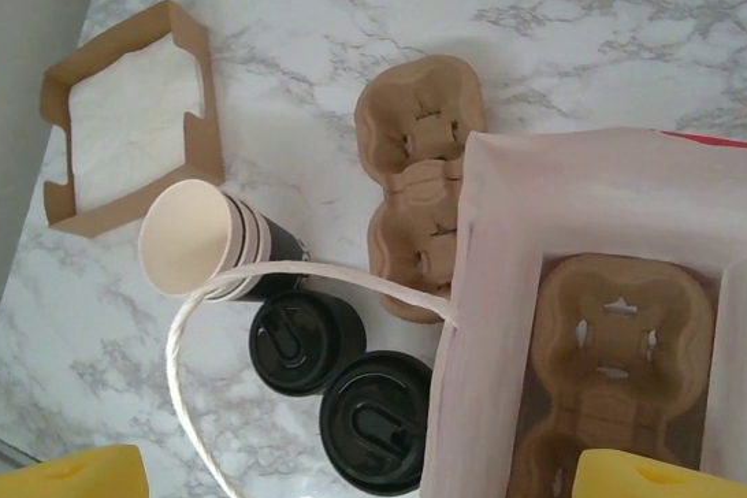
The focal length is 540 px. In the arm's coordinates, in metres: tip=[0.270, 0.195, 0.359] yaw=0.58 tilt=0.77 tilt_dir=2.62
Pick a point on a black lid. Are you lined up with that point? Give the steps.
Black lid: pixel (376, 404)
Going straight down, the gripper lands at: (543, 418)
Gap right in the picture ≈ -0.089 m
Gap up in the picture ≈ 0.009 m
Picture right, in the arm's axes = (cos(yaw), sin(yaw)) = (cos(0.58), sin(0.58)) = (0.836, 0.548)
Picture up, in the arm's axes = (-sin(yaw), cos(yaw)) = (-0.548, 0.836)
Move = gap right · picture right + gap up · picture up = -0.089 · (0.836, 0.548) + 0.009 · (-0.548, 0.836) = (-0.079, -0.041) m
Target = tip + move = (0.270, 0.195) + (-0.079, -0.041) = (0.191, 0.154) m
Length of the move = √((-0.079)² + (-0.041)²) = 0.089 m
Lined up (within 0.02 m)? 0.089 ≥ 0.02, so no
